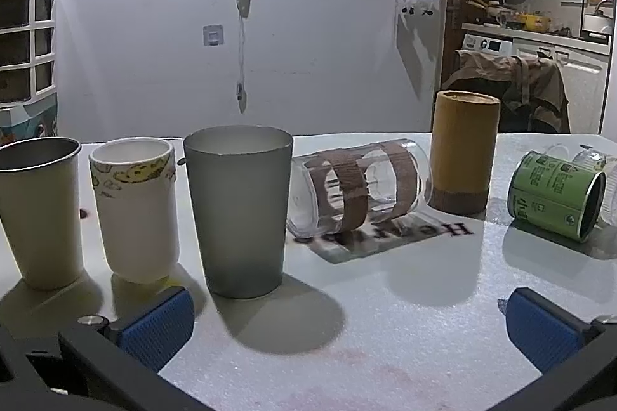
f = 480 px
Suppose someone mistakenly exchanged the positions of the paper cup at (130, 171) and the grey tumbler at (240, 168). Would the grey tumbler at (240, 168) end up on the right or left of the paper cup at (130, 171) from this camera's view?
=> left
If the paper cup at (130, 171) were nudged slightly rightward in the image, would it get farther sideways from the grey tumbler at (240, 168)?
=> no
